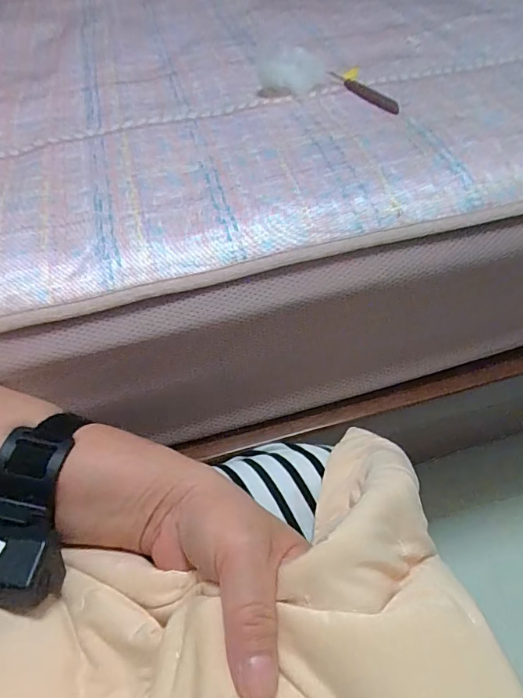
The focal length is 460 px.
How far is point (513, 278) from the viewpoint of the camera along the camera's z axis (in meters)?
0.43

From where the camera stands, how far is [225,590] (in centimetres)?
20.3

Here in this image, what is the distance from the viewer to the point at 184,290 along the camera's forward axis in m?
0.35

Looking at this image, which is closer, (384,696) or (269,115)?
(384,696)

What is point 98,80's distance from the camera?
22.08 inches

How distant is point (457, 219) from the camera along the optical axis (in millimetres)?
388

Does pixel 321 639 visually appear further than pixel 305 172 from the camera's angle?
No

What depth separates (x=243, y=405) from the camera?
0.43 meters

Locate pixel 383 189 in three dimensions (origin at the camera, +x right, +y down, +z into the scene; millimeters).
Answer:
(105, -137, 392)

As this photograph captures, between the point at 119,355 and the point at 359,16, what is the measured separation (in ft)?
2.36

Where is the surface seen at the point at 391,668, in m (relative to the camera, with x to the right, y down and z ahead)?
(0.053, 0.130, 0.186)

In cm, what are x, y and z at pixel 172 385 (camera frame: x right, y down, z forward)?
(-7.7, 3.1, 39.4)

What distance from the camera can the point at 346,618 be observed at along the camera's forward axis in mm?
197

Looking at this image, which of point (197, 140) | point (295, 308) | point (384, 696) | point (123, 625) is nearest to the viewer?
point (384, 696)

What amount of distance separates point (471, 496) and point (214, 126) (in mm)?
661

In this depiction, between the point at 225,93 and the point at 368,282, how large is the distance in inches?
12.40

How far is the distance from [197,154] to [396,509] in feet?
1.18

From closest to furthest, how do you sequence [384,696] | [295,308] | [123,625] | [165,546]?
[384,696] < [123,625] < [165,546] < [295,308]

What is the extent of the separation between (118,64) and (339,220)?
0.45 metres

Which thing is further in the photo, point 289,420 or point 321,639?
point 289,420

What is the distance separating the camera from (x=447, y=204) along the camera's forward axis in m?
0.39

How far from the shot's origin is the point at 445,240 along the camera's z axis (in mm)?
388

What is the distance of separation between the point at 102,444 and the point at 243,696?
0.15 m
